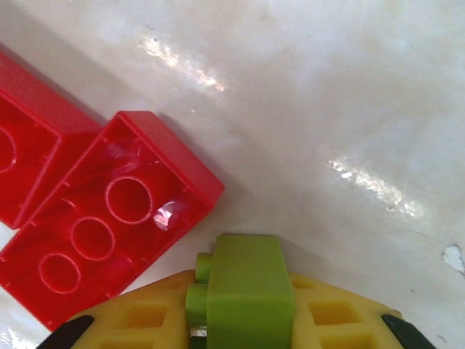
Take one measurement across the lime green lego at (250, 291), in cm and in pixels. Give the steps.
Actual size: about 2.6 cm
Edge pixels: (187, 291), (294, 291)
Size in the image = 294 - 187 = 107 px
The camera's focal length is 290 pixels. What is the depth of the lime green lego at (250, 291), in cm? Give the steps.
Distance from the camera = focal length * actual size / size in the image = 290 * 2.6 / 107 = 7.0 cm
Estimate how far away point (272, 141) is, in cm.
8.5
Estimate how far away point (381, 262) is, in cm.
8.9
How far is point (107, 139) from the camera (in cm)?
7.3
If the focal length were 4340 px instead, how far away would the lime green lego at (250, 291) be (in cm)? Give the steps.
Distance from the camera = focal length * actual size / size in the image = 4340 * 2.6 / 107 = 105.5 cm
